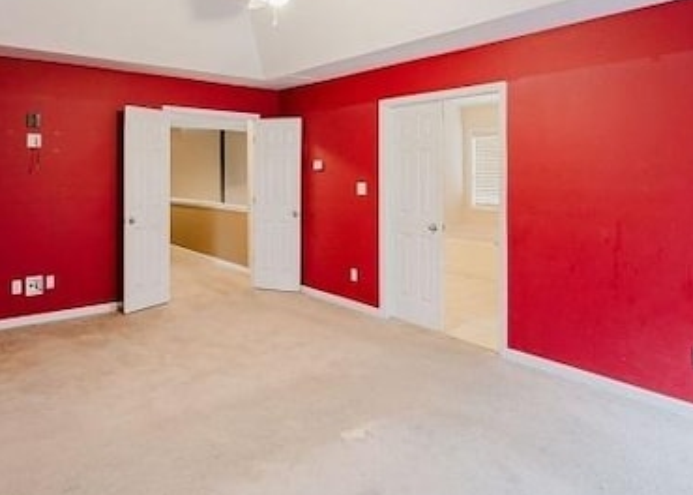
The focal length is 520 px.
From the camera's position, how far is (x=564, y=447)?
3105 mm

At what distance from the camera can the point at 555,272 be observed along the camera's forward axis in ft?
13.6

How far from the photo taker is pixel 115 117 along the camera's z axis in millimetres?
4887

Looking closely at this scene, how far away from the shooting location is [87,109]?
4.68m

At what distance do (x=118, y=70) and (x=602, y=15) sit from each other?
13.7 ft

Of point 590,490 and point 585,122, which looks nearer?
point 590,490

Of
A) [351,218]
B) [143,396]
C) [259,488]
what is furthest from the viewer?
[351,218]

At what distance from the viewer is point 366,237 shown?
18.0ft

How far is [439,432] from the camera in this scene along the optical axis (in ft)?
10.3

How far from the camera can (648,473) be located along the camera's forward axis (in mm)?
2913

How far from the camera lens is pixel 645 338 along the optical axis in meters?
3.75

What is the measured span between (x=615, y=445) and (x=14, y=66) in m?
5.26

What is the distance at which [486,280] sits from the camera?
720cm

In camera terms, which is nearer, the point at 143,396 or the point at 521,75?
the point at 143,396

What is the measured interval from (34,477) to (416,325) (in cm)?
350

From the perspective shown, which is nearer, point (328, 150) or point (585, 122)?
point (585, 122)

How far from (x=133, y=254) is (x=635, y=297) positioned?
4.21 meters

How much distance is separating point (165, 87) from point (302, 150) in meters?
1.75

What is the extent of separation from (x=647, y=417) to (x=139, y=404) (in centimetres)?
306

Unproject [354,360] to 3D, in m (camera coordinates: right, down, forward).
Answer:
(0.03, 0.84, 4.16)

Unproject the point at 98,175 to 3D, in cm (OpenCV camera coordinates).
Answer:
(-251, -73, 486)

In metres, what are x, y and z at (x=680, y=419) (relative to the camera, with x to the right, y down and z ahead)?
(1.92, 0.97, 3.56)

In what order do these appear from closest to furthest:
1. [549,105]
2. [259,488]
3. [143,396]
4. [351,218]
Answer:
[259,488], [143,396], [549,105], [351,218]
